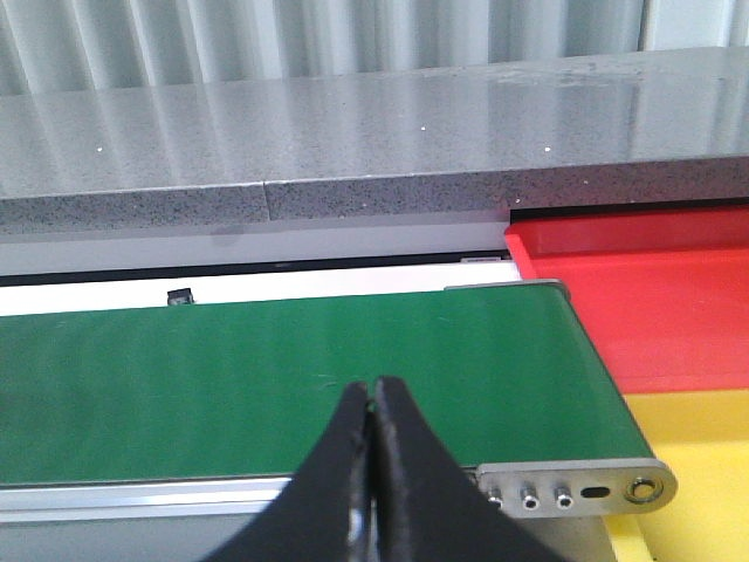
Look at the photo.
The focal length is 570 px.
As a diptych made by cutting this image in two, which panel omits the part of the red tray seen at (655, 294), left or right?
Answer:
Left
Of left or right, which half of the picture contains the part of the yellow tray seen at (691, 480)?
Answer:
Right
